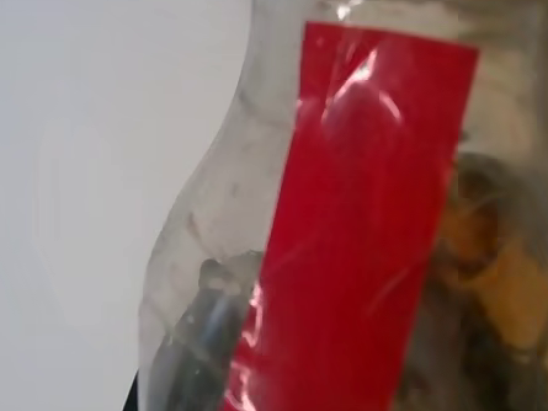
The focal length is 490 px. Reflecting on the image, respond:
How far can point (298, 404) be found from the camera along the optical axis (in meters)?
0.054

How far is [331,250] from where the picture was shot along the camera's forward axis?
71 millimetres

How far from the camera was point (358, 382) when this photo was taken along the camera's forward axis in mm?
56

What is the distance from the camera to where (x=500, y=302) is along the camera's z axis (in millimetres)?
96

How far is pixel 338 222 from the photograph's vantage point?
0.077 metres

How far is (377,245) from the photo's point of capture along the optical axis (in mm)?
75

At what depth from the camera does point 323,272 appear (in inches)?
2.65
